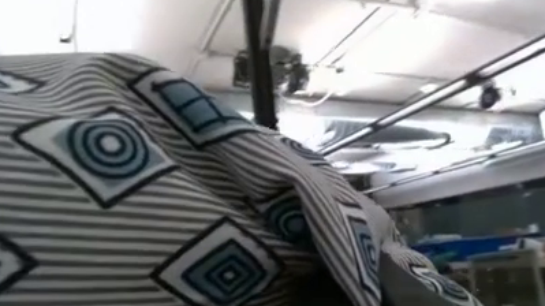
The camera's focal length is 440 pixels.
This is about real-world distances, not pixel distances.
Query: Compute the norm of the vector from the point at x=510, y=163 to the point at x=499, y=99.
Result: ~0.85 m
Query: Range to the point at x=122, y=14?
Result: ~3.33 m
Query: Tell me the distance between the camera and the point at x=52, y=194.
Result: ~0.09 m
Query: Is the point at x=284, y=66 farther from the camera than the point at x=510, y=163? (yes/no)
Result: no
